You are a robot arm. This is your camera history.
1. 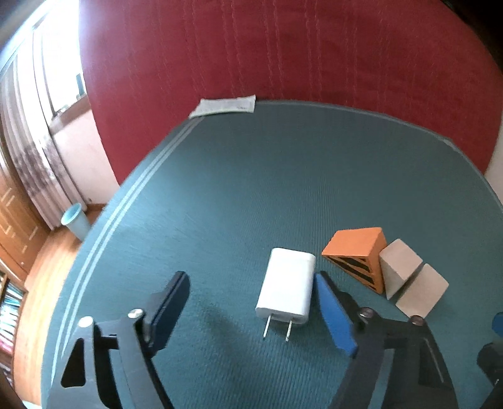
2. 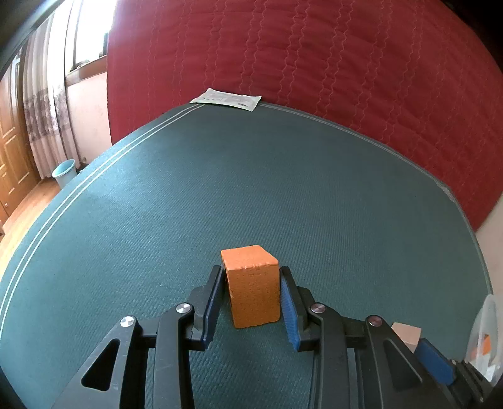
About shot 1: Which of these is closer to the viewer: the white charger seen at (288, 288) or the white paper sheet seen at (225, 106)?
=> white charger
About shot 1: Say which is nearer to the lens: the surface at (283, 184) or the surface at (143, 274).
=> surface at (143, 274)
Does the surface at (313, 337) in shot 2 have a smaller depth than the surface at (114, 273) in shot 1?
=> Yes.
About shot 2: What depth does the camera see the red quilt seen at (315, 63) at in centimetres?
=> 33.3
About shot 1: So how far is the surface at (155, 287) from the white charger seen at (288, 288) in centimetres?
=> 10.7
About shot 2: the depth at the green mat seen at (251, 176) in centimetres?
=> 21.7
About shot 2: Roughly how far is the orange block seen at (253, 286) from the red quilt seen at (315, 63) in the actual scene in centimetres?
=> 49.1
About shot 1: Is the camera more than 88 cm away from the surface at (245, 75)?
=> No.
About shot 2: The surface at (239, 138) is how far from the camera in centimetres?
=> 27.5
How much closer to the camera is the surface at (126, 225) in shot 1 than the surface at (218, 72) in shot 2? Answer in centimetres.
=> 20.6
